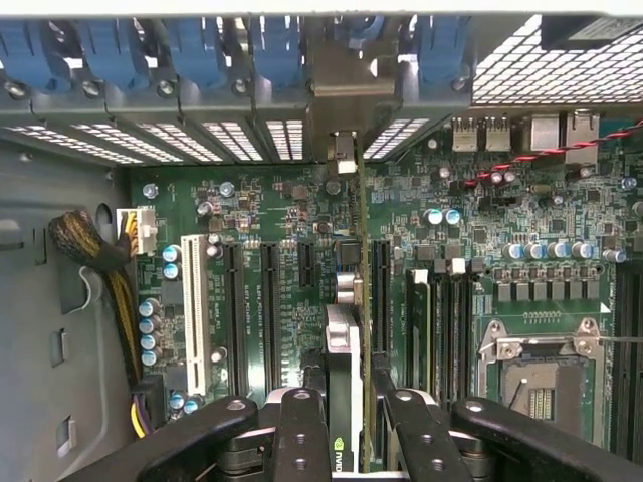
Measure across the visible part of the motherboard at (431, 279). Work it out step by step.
Real span ≈ 27.8 cm
Edges: (138, 260), (616, 291)
Apparent span = √((616 − 138)² + (291 − 260)²) = 479 px
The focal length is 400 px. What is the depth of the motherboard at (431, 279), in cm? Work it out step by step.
Distance = focal length × real span / apparent span = 400 × 27.8 / 479 = 23.2 cm
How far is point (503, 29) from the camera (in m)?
0.11
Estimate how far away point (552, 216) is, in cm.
22.7
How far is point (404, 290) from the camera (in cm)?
22.7
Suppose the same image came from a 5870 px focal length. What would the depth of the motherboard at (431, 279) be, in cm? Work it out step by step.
Distance = focal length × real span / apparent span = 5870 × 27.8 / 479 = 340.7 cm
